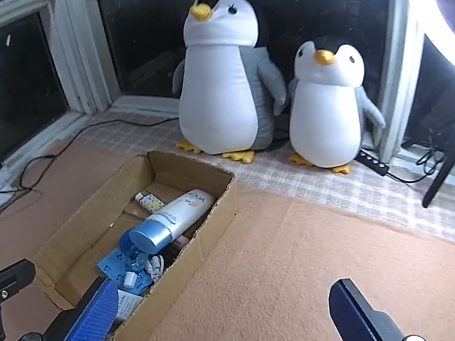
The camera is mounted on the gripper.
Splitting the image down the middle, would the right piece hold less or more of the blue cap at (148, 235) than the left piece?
less
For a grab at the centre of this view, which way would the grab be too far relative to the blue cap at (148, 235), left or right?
right
